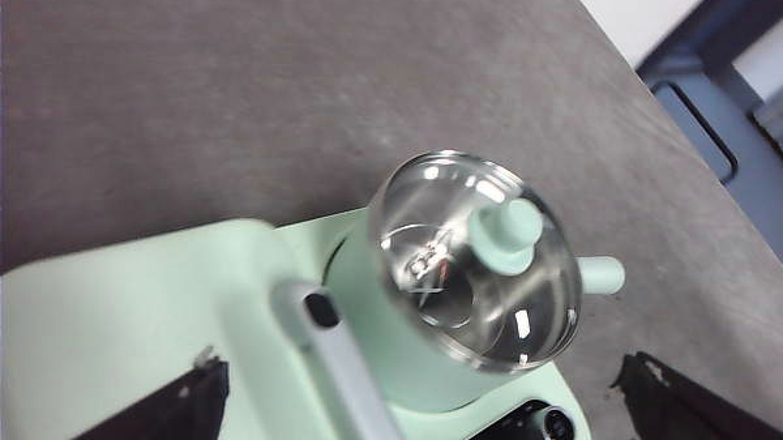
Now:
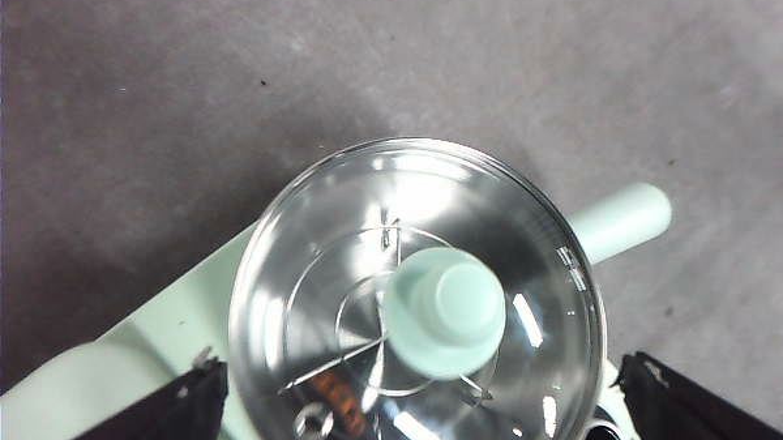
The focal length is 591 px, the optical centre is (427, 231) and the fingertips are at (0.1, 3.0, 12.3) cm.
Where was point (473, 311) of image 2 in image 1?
[525, 225]
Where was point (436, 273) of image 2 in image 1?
[506, 205]
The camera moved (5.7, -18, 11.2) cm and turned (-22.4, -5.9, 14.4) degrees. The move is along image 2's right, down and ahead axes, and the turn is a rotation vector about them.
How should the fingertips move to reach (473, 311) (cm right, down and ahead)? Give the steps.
In image 1: (525, 225)
Lens distortion: small
Corrected for the turn = (525, 225) rotated by (22.4, 5.9, -14.4) degrees = (565, -57)
Disparity in y = -57 - 311 = -368 px
Pixels from centre = -57 - 231 = -288 px
Depth = (focal length · move down - pixels from centre · move ahead) / disparity = (591 · (-18) - (-288) · 11.2) / (-368) = (-10638 - (-3225.6)) / (-368) = -7412.4 / (-368) = 20.1 cm
Right of the camera = (x - centre x) · depth / focal length = (473 - 427) · 20.1 / 591 = 1.6 cm
Down from the camera = (y - centre y) · depth / focal length = (311 - 231) · 20.1 / 591 = 2.7 cm
From the fingertips = (right, down, depth) - fingertips = (1.6, 2.7, 20.1) - (0.1, 3.0, 12.3) = (1.5, -0.3, 7.8) cm
Between the fingers? no
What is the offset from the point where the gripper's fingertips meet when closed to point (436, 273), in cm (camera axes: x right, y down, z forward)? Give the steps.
In image 1: (506, 205)
Lens distortion: small
Corrected for the turn = (506, 205) rotated by (22.4, 5.9, -14.4) degrees = (539, -75)
Disparity in y = -75 - 273 = -348 px
Pixels from centre = -75 - 231 = -306 px
Depth = (focal length · move down - pixels from centre · move ahead) / disparity = (591 · (-18) - (-306) · 11.2) / (-348) = (-10638 - (-3427.2)) / (-348) = -7210.8 / (-348) = 20.7 cm
Right of the camera = (x - centre x) · depth / focal length = (436 - 427) · 20.7 / 591 = 0.3 cm
Down from the camera = (y - centre y) · depth / focal length = (273 - 231) · 20.7 / 591 = 1.5 cm
From the fingertips = (right, down, depth) - fingertips = (0.3, 1.5, 20.7) - (0.1, 3.0, 12.3) = (0.2, -1.5, 8.4) cm
Between the fingers? no
